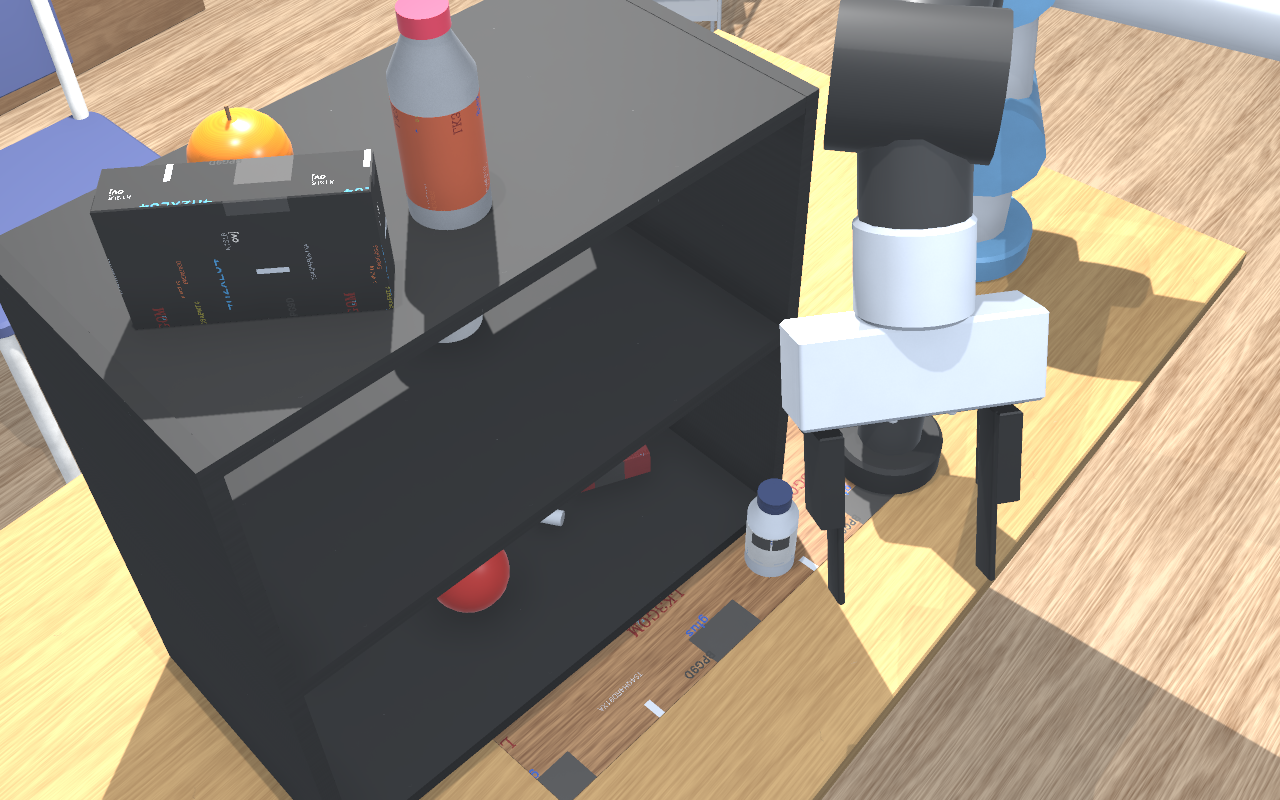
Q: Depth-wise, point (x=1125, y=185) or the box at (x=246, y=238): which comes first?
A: box at (x=246, y=238)
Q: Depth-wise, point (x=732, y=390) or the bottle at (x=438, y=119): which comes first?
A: bottle at (x=438, y=119)
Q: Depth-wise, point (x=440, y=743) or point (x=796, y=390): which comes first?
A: point (x=796, y=390)
